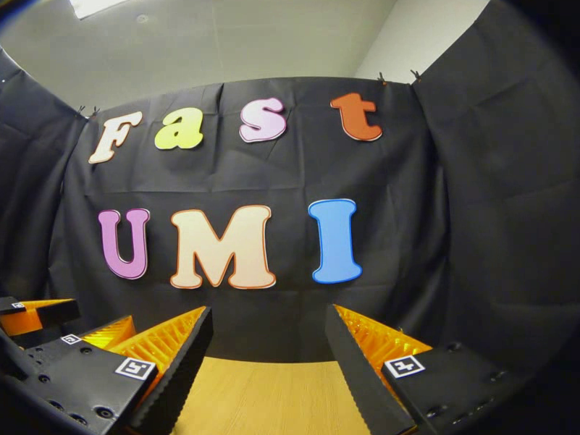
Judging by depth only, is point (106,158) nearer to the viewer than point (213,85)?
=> yes
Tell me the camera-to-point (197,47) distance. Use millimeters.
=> 1708 millimetres
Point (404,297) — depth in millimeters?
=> 696 millimetres
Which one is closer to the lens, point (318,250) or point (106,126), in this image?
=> point (318,250)
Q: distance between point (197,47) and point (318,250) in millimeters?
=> 2646 millimetres
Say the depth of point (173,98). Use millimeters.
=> 956 millimetres
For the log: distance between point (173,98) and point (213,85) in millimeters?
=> 230 millimetres
